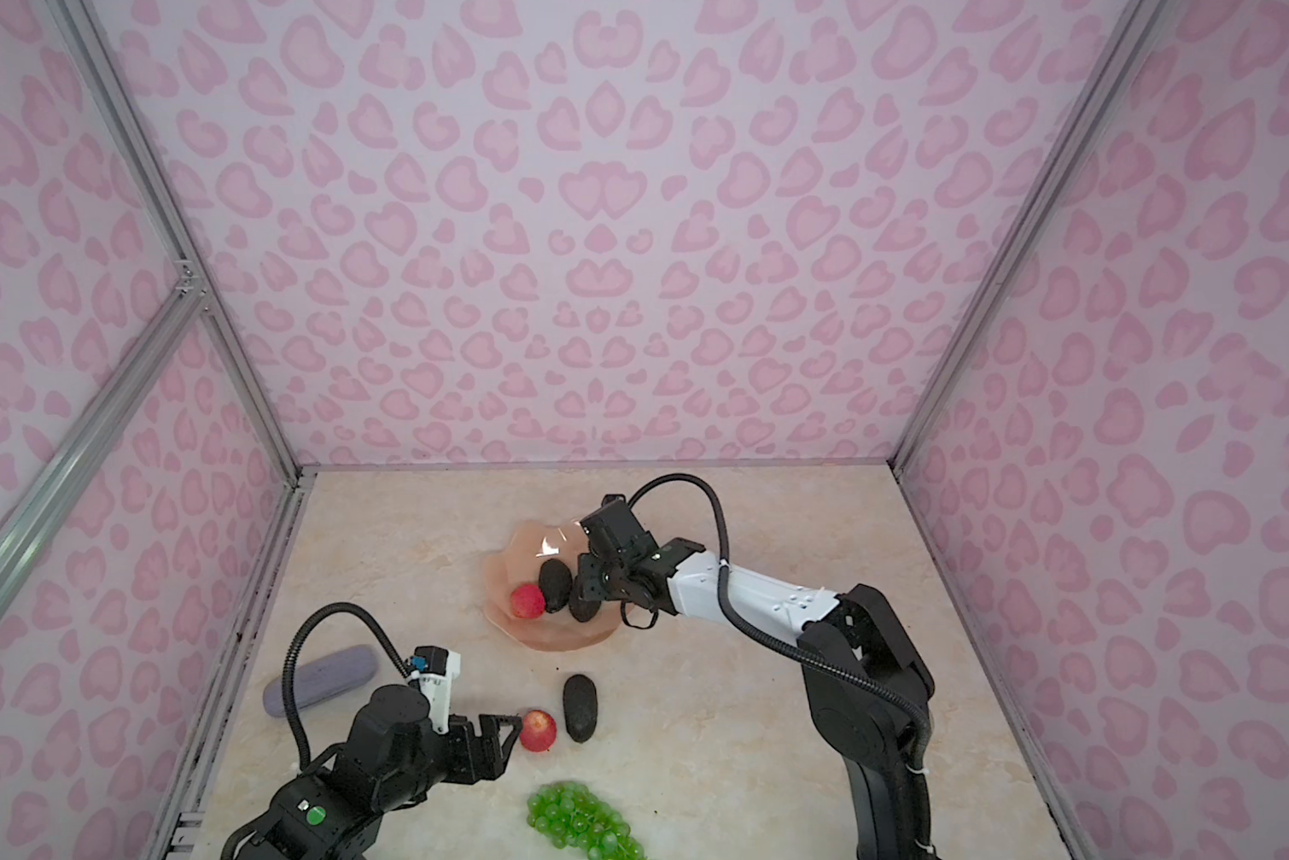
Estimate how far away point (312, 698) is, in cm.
91.0
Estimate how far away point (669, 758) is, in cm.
88.0
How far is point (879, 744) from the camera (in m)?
0.525
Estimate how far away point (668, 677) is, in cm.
95.5
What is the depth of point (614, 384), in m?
1.135
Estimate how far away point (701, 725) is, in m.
0.907
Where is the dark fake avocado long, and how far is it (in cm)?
(556, 580), 102.5 cm
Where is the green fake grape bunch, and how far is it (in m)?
(564, 812), 0.794 m
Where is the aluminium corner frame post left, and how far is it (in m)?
(264, 400), 1.132 m
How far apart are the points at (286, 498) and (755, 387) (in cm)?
91.3
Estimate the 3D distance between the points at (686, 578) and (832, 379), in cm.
64.6
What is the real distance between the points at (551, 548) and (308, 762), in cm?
53.2
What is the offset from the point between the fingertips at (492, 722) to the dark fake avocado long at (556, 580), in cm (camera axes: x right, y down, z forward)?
7.5, -15.2, 24.4
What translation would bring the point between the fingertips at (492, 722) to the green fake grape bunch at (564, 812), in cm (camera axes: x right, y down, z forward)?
8.8, 11.5, 1.2
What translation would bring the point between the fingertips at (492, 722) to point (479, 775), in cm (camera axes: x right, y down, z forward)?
-0.3, 2.2, -10.4
